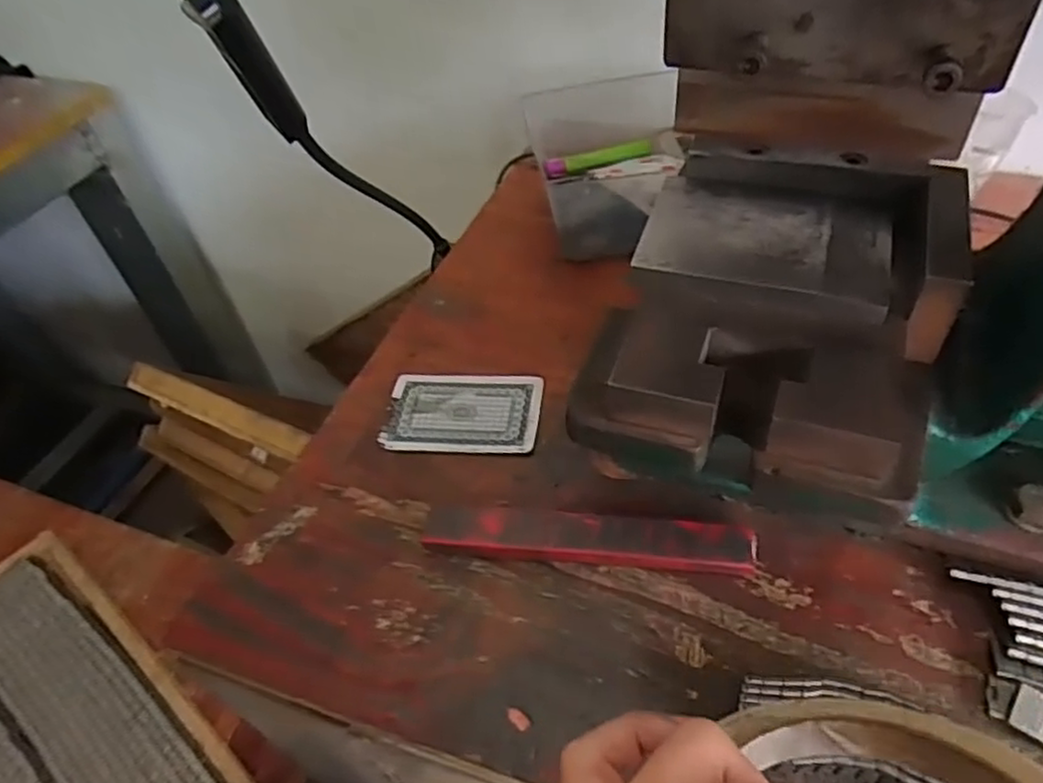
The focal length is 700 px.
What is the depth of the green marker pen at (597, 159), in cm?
51.7
